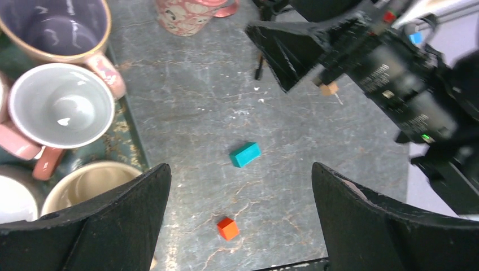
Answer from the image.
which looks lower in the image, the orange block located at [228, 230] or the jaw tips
In the image, the orange block located at [228, 230] appears lower than the jaw tips.
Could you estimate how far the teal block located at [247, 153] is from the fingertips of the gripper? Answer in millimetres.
I estimate 285 millimetres.
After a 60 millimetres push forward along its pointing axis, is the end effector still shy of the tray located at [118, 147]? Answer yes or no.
yes
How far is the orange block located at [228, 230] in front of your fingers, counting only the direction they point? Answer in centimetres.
Estimated 6.0 centimetres.
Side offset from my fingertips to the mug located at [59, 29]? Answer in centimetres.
Close to 22.3 centimetres to the left.
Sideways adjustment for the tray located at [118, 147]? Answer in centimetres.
Should be 17.5 centimetres to the left.
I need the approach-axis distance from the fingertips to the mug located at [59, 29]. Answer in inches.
Roughly 8.3 inches ahead of the tips.
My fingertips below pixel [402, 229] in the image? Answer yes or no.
No.
